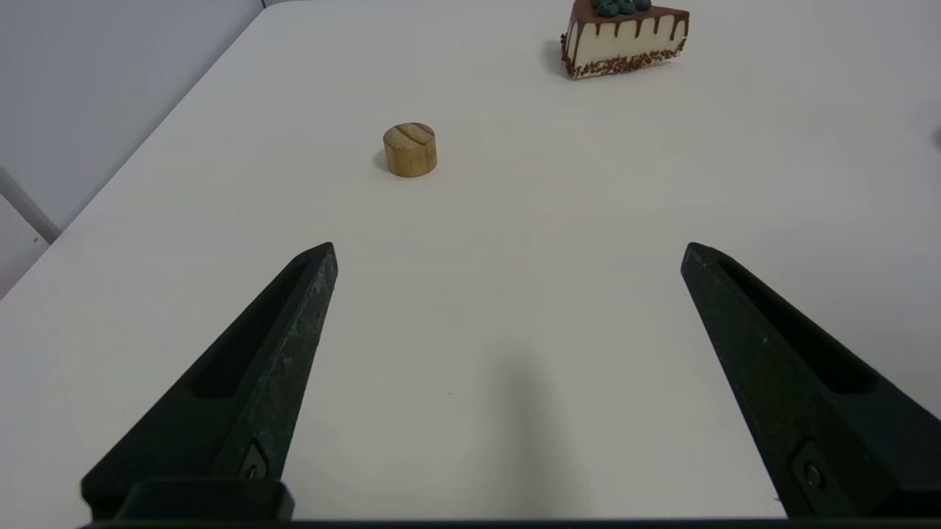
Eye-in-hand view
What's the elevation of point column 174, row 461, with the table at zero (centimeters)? 10.8 centimeters.
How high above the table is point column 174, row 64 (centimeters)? 2.4 centimeters.
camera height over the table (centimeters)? 17.0 centimeters.
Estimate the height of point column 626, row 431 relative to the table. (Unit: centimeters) 0.0 centimeters.
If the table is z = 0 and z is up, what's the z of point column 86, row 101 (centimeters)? 4.4 centimeters.
